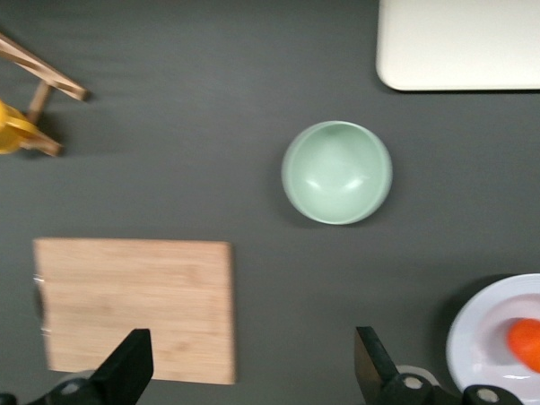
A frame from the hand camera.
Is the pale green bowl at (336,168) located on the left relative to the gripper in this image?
no
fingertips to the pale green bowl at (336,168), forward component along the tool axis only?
about 34.1 cm
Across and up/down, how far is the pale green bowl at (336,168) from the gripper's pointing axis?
right by 9.6 cm / up by 10.5 cm
